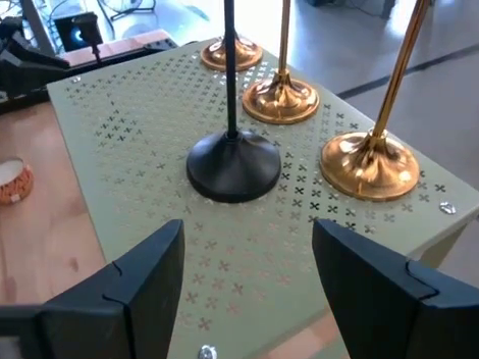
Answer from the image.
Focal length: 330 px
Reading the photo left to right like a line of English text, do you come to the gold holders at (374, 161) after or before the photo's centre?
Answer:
after
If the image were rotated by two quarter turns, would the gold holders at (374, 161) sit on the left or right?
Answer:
left
